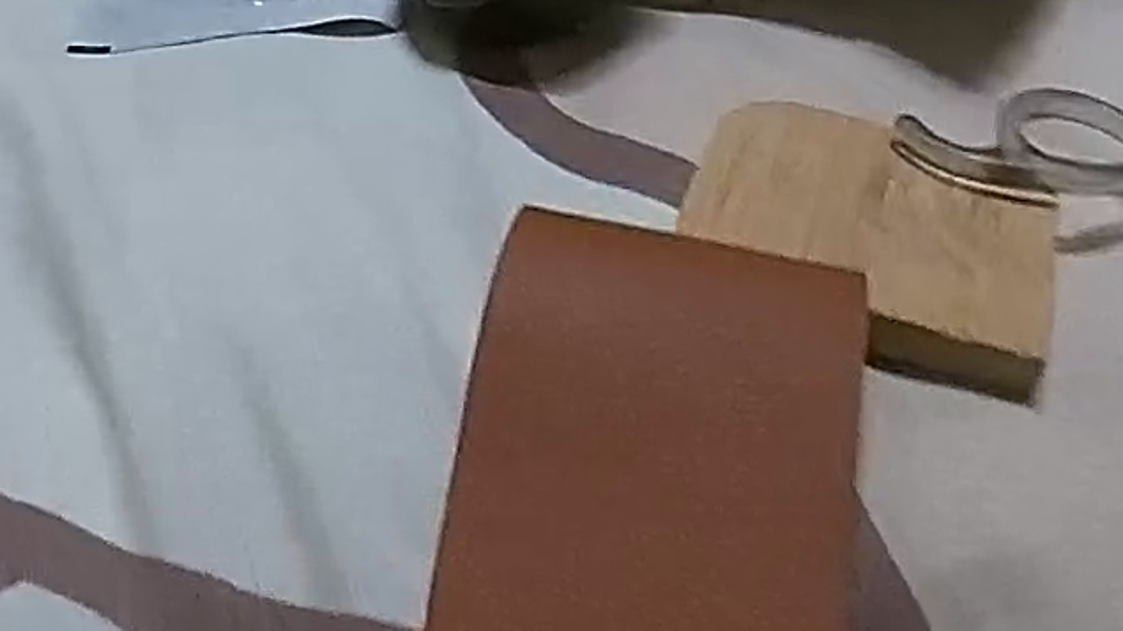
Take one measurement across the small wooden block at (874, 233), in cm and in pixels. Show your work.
Physical span ≈ 5.7 cm
Edge pixels: (702, 149), (1053, 321)
Apparent span = √((1053 − 702)² + (321 − 149)²) = 391 px
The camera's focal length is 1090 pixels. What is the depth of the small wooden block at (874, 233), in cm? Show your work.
Depth = focal length × physical span / apparent span = 1090 × 5.7 / 391 = 15.9 cm
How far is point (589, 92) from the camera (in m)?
0.178
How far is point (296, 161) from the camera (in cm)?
16.7
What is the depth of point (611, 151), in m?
0.169
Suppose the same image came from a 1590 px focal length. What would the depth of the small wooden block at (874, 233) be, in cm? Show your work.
Depth = focal length × physical span / apparent span = 1590 × 5.7 / 391 = 23.2 cm
